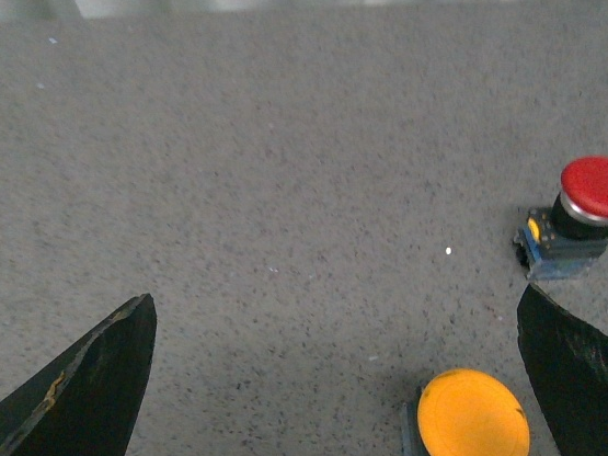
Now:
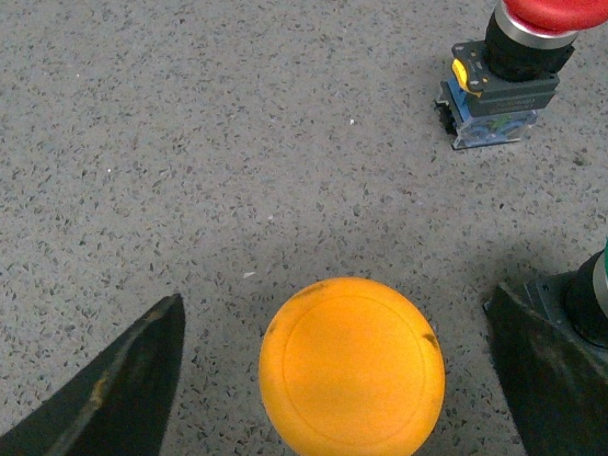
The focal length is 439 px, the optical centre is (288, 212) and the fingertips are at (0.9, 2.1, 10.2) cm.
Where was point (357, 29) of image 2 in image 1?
[452, 178]
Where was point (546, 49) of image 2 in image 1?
[596, 226]
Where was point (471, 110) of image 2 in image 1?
[541, 254]
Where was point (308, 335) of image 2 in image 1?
[450, 402]
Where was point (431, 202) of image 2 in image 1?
[509, 318]
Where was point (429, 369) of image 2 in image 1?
[520, 429]
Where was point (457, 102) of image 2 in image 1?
[530, 246]
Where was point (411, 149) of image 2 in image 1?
[493, 275]
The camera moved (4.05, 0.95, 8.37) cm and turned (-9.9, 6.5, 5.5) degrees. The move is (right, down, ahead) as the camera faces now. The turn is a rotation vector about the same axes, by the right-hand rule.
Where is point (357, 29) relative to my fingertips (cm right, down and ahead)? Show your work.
Match in image 1: (452, 178)
Lens distortion: small
Corrected for the turn = (452, 178) rotated by (9.9, -6.5, -5.5) degrees = (394, 89)
Parallax in y = 89 - 29 = 60 px
Pixels from centre = 89 - 212 = -123 px
Depth = (focal length · move down - pixels from centre · move ahead) / parallax = (439 · 0.95 - (-123) · 8.37) / 60 = (417.05 - (-1029.51)) / 60 = 1446.56 / 60 = 24.1 cm
Right of the camera = (x - centre x) · depth / focal length = (357 - 288) · 24.1 / 439 = 3.8 cm
Down from the camera = (y - centre y) · depth / focal length = (29 - 212) · 24.1 / 439 = -10.0 cm
Offset = (right, down, depth) - fingertips = (3.8, -10.0, 24.1) - (0.9, 2.1, 10.2) = (2.9, -12.1, 13.9) cm
Between the fingers? no
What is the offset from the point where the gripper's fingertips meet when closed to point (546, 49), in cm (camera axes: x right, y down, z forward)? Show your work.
Match in image 1: (596, 226)
Lens distortion: small
Corrected for the turn = (596, 226) rotated by (9.9, -6.5, -5.5) degrees = (527, 126)
Parallax in y = 126 - 49 = 77 px
Pixels from centre = 126 - 212 = -86 px
Depth = (focal length · move down - pixels from centre · move ahead) / parallax = (439 · 0.95 - (-86) · 8.37) / 77 = (417.05 - (-719.82)) / 77 = 1136.87 / 77 = 14.8 cm
Right of the camera = (x - centre x) · depth / focal length = (546 - 288) · 14.8 / 439 = 8.7 cm
Down from the camera = (y - centre y) · depth / focal length = (49 - 212) · 14.8 / 439 = -5.5 cm
Offset = (right, down, depth) - fingertips = (8.7, -5.5, 14.8) - (0.9, 2.1, 10.2) = (7.8, -7.6, 4.6) cm
Between the fingers? no
